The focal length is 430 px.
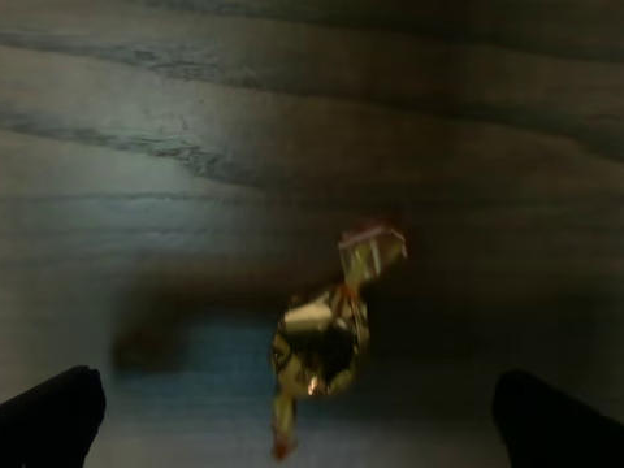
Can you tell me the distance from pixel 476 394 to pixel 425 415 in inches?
0.55

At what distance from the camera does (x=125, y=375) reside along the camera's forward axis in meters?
0.11

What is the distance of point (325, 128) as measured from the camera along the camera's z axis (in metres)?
0.09

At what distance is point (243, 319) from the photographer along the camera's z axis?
0.10 m

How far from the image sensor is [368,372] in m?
0.11

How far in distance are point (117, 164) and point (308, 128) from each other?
0.04m

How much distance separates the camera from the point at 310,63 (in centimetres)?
8.9

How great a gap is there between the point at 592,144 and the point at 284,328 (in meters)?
0.08

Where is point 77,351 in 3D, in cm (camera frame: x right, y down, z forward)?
(-5.8, 2.9, 10.4)

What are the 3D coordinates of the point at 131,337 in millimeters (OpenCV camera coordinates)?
(-44, 25, 103)

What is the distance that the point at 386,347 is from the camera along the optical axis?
0.344ft

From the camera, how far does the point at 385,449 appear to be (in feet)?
0.37

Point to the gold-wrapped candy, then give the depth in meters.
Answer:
[321, 341], 0.094 meters

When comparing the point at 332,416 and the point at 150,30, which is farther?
the point at 332,416

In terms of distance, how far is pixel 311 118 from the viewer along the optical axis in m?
0.09

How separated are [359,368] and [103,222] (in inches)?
2.66
